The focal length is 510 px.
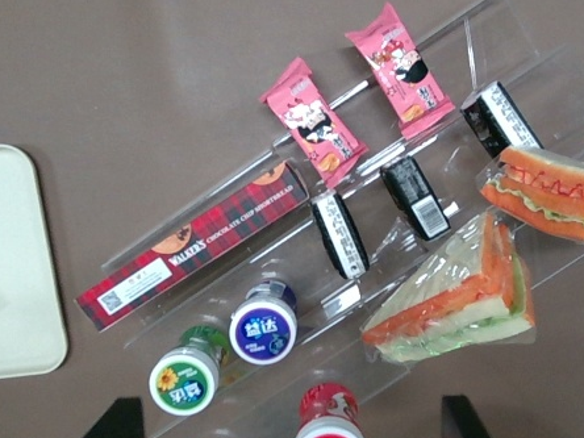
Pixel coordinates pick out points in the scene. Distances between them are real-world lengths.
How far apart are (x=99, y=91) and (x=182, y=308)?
0.851ft

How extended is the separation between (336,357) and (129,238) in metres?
0.272

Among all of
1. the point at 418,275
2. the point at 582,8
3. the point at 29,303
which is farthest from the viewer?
the point at 29,303

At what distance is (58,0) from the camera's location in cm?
57.1

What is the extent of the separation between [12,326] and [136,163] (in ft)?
0.797

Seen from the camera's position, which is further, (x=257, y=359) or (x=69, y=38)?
(x=69, y=38)

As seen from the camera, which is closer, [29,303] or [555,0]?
[555,0]

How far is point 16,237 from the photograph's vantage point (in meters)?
0.599

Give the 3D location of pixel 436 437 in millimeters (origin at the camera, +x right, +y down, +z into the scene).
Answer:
(175, 265, 598)

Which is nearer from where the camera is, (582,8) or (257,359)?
(257,359)

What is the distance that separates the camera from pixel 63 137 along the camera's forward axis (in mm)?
587

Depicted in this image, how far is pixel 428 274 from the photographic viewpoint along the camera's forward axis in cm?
39.5

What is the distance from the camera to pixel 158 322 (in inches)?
22.97

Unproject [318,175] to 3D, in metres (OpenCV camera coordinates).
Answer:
(0.030, -0.047, 0.555)

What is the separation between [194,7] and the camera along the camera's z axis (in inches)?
22.15

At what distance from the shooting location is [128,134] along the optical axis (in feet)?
1.908

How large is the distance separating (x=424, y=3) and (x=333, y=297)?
0.342m

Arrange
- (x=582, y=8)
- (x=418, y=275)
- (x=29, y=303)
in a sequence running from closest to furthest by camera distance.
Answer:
(x=418, y=275) < (x=582, y=8) < (x=29, y=303)

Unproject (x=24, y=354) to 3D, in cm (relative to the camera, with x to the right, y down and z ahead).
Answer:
(-31.4, 16.0, 61.4)

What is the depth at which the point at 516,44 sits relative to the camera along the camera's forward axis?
0.543 m

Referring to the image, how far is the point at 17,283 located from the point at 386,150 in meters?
0.449

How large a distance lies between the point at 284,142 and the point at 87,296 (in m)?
0.256

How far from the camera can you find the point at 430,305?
0.368m
